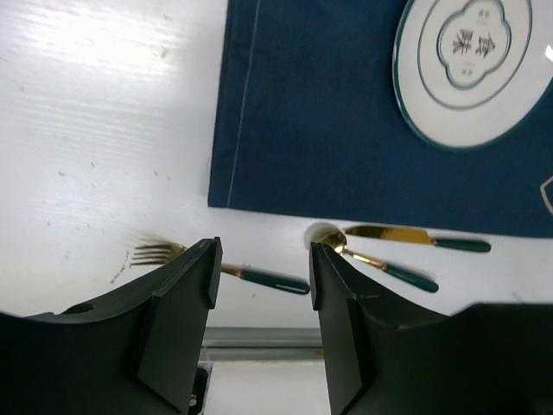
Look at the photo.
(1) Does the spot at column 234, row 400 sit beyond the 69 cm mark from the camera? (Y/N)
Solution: N
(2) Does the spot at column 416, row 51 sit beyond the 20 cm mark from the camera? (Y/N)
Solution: Y
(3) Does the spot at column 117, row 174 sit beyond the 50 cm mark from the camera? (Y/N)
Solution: N
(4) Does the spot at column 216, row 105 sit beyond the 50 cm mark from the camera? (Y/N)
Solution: N
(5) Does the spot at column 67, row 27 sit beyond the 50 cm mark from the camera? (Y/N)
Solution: N
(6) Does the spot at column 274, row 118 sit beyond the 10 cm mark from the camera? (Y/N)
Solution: Y
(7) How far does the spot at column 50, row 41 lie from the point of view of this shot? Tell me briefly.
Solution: It's about 24.6 cm away.
